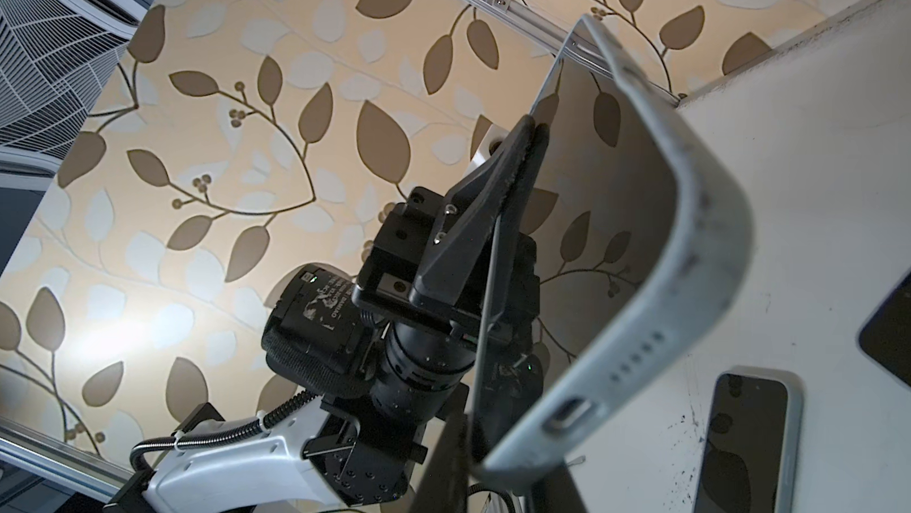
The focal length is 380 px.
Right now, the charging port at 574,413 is 4.5 centimeters from the gripper tips.
